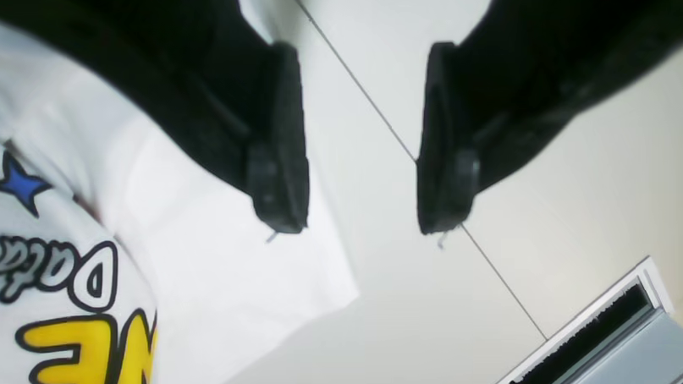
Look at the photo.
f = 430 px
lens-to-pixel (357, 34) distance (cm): 23.3
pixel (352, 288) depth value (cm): 30.3
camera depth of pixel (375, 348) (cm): 33.3
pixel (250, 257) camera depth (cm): 26.6
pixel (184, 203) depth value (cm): 23.8
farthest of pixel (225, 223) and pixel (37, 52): pixel (225, 223)
